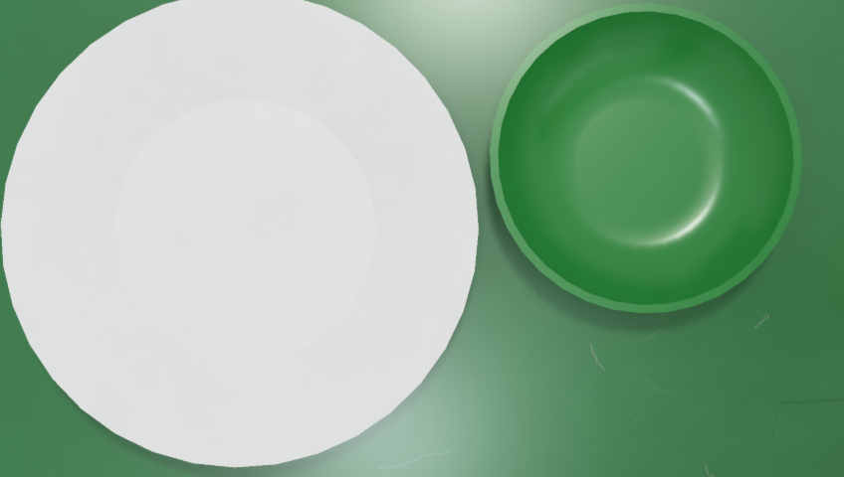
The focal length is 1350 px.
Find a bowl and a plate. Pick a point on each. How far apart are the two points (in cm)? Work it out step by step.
Bowl: at (645, 158), depth ≈ 50.3 cm
Plate: at (239, 230), depth ≈ 50.2 cm
Offset in the image plane ≈ 15.3 cm
Depth offset = 50.3 − 50.2 = 0.1 cm
Distance = √(offset in the image plane² + depth offset²) = √(15.3² + 0.1²) = 15.3 cm
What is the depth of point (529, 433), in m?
0.501
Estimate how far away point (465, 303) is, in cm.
48.7
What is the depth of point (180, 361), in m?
0.497
